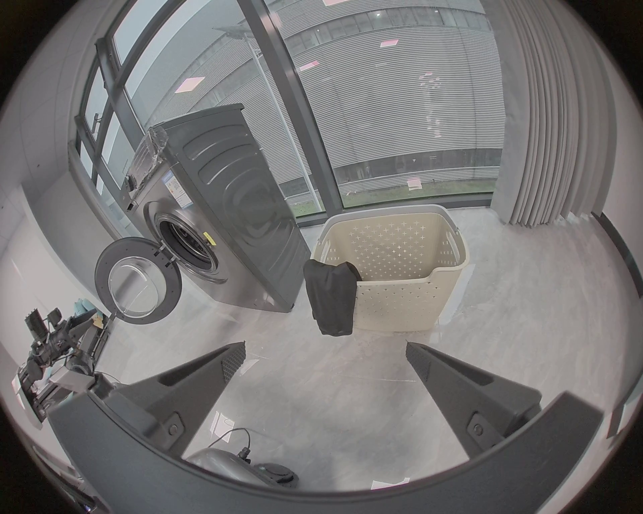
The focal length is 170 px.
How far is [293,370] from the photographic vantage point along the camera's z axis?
58.2 centimetres

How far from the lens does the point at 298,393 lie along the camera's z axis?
0.515 metres

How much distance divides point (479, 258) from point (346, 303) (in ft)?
2.280

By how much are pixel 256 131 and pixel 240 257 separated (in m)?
0.849

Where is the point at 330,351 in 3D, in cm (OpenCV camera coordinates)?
(3.1, 35.5, 59.8)

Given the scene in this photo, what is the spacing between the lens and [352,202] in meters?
1.142

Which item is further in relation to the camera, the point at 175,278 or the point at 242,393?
the point at 175,278

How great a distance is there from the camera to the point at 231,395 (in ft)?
1.832

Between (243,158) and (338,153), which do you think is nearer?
(243,158)

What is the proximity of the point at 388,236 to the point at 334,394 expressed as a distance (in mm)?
563

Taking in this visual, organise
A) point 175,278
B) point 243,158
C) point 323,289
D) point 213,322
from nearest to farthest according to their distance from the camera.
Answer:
point 323,289, point 243,158, point 175,278, point 213,322

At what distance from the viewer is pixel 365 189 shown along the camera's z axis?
105.4 cm

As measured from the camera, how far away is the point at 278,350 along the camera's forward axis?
2.172ft

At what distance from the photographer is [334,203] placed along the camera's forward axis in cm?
102.8

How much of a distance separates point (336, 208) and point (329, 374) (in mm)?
885

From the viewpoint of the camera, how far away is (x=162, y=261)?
2.127 feet

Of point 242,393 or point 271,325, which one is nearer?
point 242,393

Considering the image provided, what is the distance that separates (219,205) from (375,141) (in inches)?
33.34

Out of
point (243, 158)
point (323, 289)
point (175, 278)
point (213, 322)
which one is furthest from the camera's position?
point (213, 322)

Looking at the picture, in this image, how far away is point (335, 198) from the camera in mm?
1050

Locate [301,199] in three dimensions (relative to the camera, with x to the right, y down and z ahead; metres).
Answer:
(-0.143, -0.395, 1.185)

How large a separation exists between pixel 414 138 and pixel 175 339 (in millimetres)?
1908

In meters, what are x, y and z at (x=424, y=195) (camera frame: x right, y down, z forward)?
(0.652, -0.385, 0.974)
